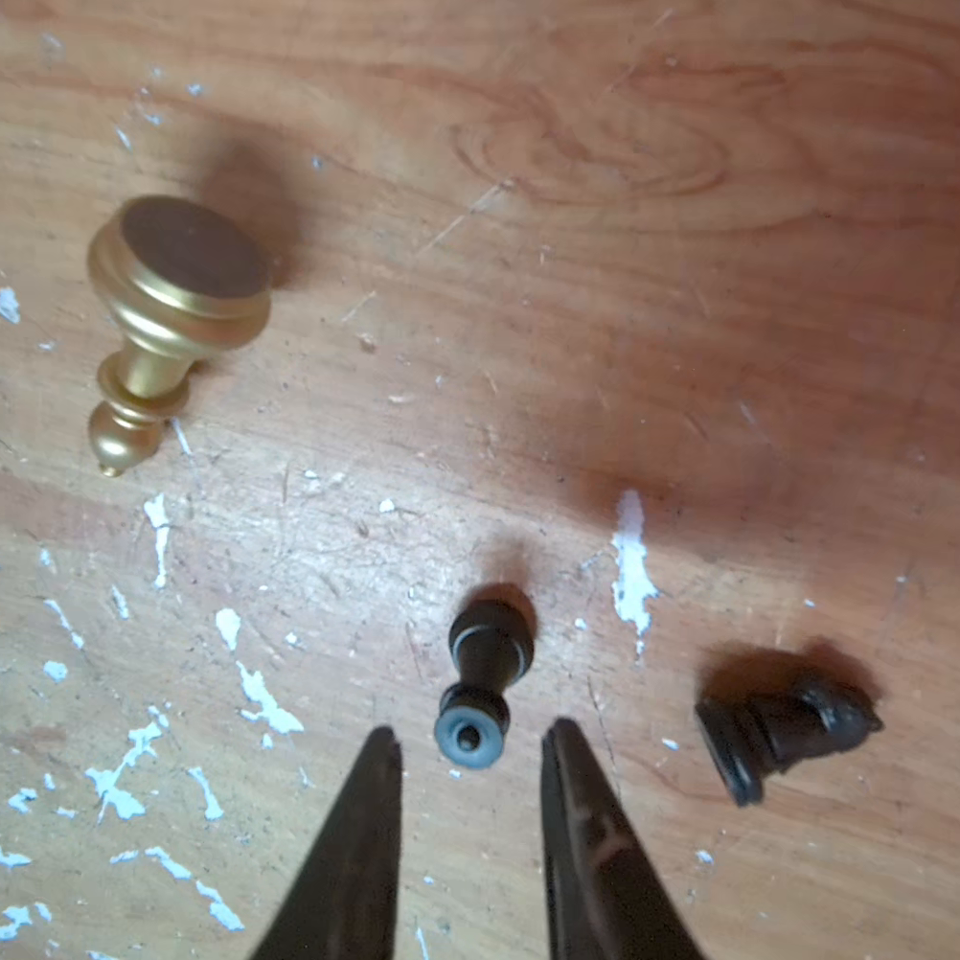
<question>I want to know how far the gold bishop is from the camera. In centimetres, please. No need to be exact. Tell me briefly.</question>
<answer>Roughly 10 centimeters from the viewpoint.</answer>
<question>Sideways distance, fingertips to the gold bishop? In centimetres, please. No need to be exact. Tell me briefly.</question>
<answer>Estimate: 5 centimeters left.</answer>
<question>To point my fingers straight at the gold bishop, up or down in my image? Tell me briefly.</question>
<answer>Up.</answer>
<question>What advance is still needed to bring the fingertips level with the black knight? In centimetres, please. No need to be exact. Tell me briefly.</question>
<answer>About 2 centimeters, forward only.</answer>
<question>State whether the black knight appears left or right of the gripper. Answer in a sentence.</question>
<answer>The answer is right.</answer>
